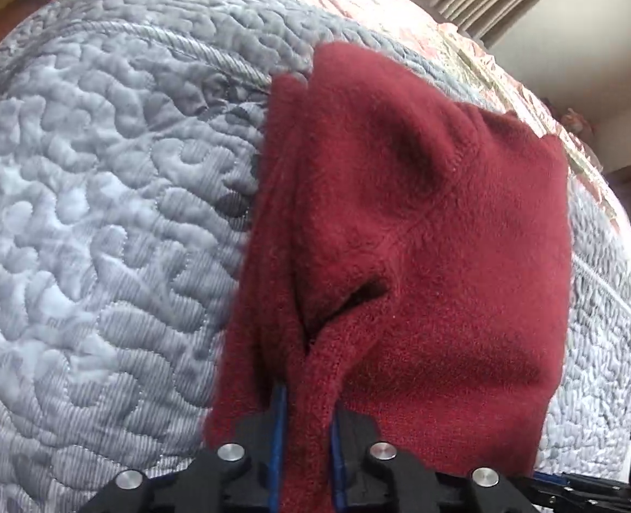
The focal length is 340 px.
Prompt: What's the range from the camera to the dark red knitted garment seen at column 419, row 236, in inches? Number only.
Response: 5.2

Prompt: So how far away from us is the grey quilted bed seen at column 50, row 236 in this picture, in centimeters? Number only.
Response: 12.9

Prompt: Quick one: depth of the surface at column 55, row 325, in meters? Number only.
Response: 0.110

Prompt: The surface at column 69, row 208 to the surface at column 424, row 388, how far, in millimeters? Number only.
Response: 192

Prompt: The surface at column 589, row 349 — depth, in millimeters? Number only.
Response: 285

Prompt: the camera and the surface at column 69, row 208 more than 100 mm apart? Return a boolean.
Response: True

